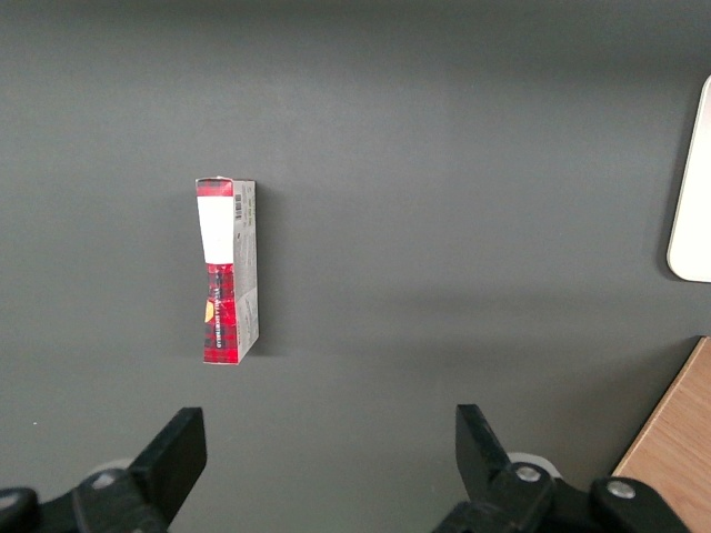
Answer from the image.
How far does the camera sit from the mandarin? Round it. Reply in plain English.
This image doesn't seem to have a mandarin in it.

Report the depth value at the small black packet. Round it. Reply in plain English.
I can't see the small black packet here.

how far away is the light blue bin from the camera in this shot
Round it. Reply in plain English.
I don't see a light blue bin.

